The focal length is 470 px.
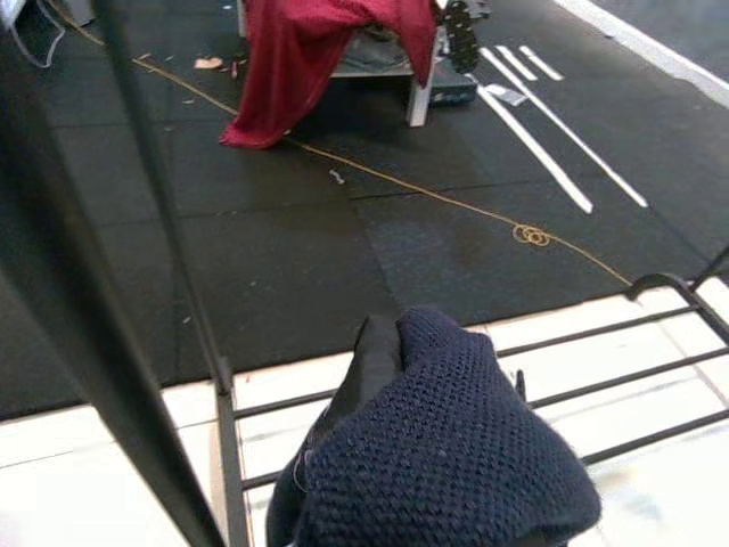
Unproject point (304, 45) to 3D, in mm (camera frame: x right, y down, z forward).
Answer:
(-144, -502, 1013)

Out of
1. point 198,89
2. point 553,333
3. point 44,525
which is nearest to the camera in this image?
point 44,525

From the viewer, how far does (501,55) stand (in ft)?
5.764

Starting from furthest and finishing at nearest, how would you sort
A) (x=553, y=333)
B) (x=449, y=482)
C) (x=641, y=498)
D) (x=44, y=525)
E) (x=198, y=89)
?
1. (x=198, y=89)
2. (x=553, y=333)
3. (x=641, y=498)
4. (x=44, y=525)
5. (x=449, y=482)

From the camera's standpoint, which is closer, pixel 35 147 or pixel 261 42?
pixel 35 147

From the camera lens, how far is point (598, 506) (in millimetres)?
67

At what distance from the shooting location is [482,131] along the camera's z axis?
1382 mm

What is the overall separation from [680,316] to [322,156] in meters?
0.922

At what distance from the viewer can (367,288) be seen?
0.946m

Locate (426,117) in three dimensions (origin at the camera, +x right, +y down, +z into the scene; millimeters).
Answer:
(170, -470, 1398)

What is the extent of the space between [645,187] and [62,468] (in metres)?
1.474

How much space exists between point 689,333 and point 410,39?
899 millimetres

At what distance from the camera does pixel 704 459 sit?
81.1cm

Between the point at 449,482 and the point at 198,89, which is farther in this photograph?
the point at 198,89

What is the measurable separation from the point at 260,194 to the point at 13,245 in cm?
105.3

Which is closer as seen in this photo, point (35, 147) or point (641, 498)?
point (35, 147)

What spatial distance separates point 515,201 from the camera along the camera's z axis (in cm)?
118.2

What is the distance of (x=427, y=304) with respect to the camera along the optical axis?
0.933 metres

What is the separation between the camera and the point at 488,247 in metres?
1.059

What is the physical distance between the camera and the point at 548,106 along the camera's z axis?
1533 millimetres

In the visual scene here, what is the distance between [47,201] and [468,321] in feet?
2.908

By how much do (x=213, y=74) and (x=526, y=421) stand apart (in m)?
1.575

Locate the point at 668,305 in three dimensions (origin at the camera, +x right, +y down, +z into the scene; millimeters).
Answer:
(664, 73, 1030)
